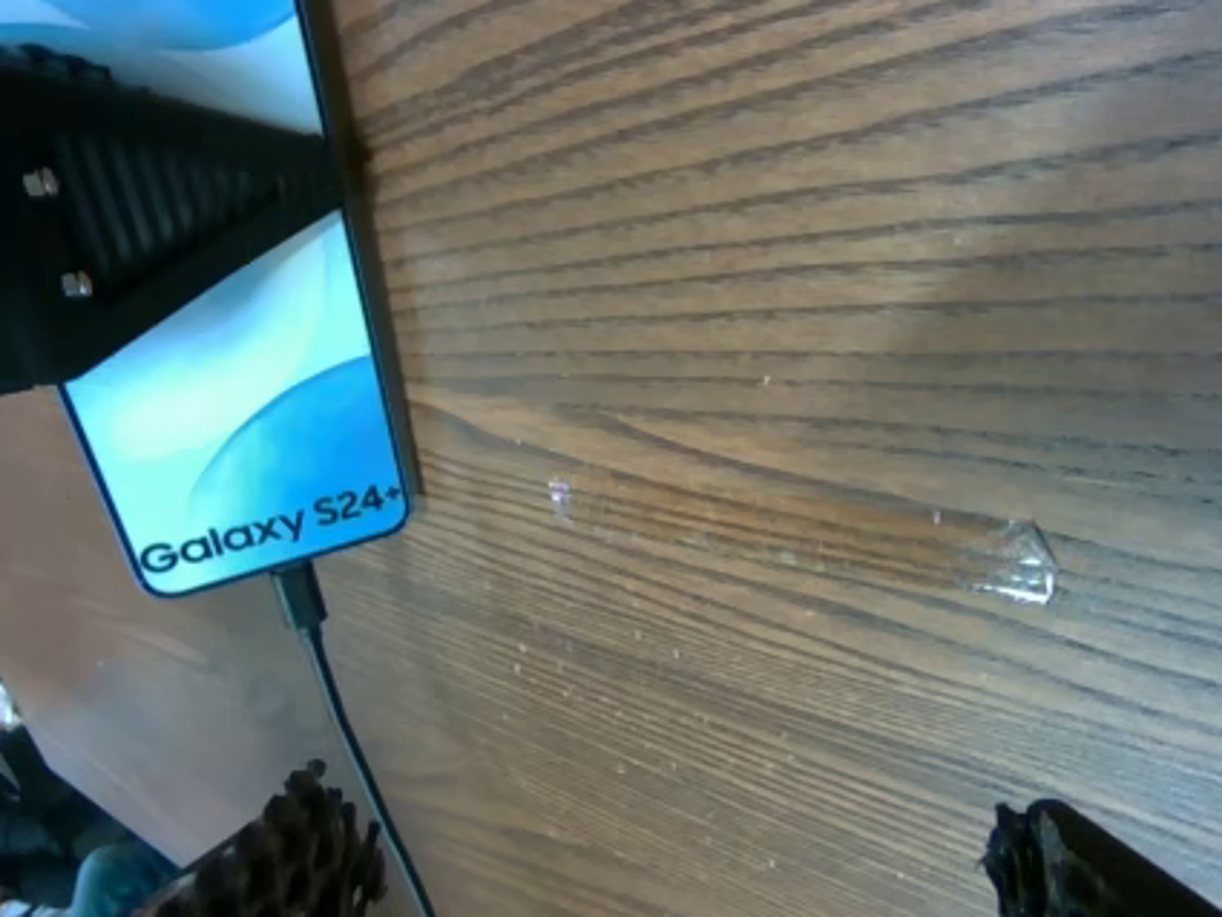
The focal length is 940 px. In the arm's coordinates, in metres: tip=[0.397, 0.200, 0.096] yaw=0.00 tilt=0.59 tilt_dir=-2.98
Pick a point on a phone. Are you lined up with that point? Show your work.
Phone: pixel (234, 409)
Spot straight below the gripper: (1018, 457)
Offset right in the image ~ -0.194 m
Offset up in the image ~ -0.025 m, ignoring height (the point only appears above the landing spot because of the viewpoint)
Image right, in the arm's axes = (cos(yaw), sin(yaw)) = (cos(0.00), sin(0.00)) = (1.000, 0.000)
Image up, in the arm's axes = (-sin(yaw), cos(yaw)) = (0.000, 1.000)
Move = offset right * image right + offset up * image up = -0.194 * (1.000, 0.000) + (-0.025) * (0.000, 1.000) = (-0.194, -0.025) m
Goal = tip + move = (0.397, 0.200) + (-0.194, -0.025) = (0.203, 0.175) m
Distance to move = sqrt((-0.194)**2 + (-0.025)**2) = 0.196 m
Lined up (within 0.02 m)? 0.196 >= 0.02, so no
